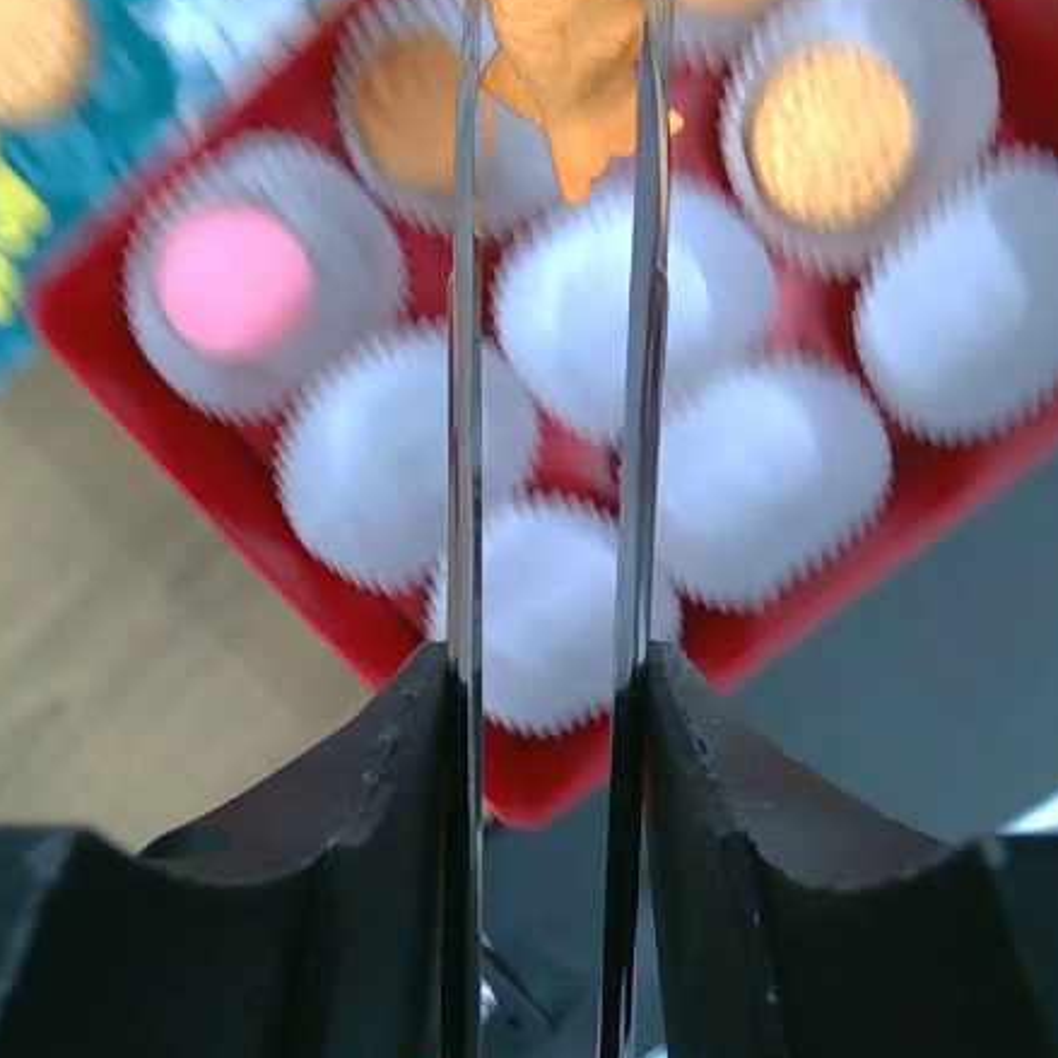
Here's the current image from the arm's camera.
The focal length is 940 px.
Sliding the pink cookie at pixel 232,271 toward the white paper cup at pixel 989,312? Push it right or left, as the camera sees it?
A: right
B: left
A: right
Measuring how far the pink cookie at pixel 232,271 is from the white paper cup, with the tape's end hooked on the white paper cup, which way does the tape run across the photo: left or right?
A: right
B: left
B: left
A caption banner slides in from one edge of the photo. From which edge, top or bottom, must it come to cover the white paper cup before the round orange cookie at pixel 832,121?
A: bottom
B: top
A: bottom
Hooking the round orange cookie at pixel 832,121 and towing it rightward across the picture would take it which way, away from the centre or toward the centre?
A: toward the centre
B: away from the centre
B: away from the centre
